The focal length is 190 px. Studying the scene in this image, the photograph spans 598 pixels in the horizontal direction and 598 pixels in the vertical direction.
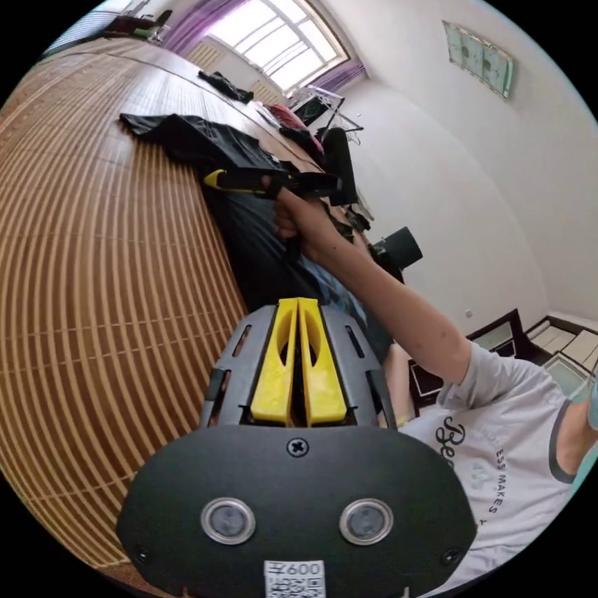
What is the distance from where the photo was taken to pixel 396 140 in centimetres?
299.4

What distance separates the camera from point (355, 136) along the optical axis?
3.272 m

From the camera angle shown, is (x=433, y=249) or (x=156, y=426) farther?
(x=433, y=249)

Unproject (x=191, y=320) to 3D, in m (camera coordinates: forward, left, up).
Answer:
(0.196, 0.119, -0.023)

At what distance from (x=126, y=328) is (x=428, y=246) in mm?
4316

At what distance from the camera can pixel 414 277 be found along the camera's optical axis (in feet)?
11.810

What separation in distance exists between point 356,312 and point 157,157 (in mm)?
635

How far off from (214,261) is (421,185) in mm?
4340

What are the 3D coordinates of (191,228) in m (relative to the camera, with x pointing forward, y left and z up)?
(0.248, 0.156, 0.102)

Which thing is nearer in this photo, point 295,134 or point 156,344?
point 156,344

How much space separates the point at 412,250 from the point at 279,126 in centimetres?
288.0

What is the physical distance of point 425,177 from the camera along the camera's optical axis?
9.597 ft

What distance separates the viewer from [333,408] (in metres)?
0.064

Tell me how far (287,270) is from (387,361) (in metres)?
0.666

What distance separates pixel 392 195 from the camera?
3.432 meters

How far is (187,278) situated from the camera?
0.213 m

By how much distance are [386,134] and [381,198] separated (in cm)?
153.5

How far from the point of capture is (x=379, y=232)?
377.9 cm

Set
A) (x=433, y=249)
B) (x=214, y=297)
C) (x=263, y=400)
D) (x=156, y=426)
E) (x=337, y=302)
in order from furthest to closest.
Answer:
1. (x=433, y=249)
2. (x=337, y=302)
3. (x=214, y=297)
4. (x=156, y=426)
5. (x=263, y=400)

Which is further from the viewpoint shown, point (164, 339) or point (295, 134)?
point (295, 134)

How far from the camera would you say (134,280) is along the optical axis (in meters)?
0.156

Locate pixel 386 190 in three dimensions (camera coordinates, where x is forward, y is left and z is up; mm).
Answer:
(3464, -1821, 2251)

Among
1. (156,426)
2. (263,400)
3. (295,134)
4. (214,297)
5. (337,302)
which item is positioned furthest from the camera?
(295,134)
